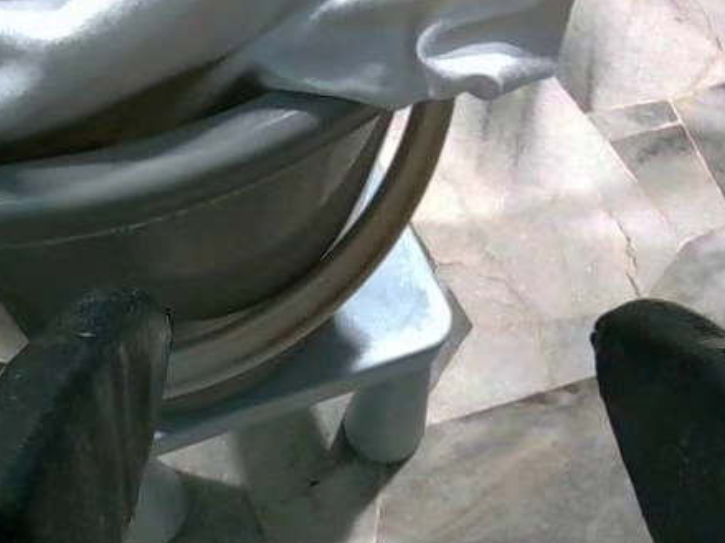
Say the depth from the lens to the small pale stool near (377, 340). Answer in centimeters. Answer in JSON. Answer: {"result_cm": 43.3}
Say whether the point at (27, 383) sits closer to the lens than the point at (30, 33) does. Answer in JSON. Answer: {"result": true}
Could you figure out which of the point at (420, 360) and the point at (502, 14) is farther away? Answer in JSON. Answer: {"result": "point at (420, 360)"}
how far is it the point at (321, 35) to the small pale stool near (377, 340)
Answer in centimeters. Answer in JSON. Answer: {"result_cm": 30.3}
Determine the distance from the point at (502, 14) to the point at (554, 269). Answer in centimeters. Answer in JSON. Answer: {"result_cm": 68.8}
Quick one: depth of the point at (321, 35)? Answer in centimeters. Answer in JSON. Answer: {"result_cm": 14.6}
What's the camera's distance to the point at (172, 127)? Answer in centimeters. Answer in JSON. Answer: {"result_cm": 16.0}
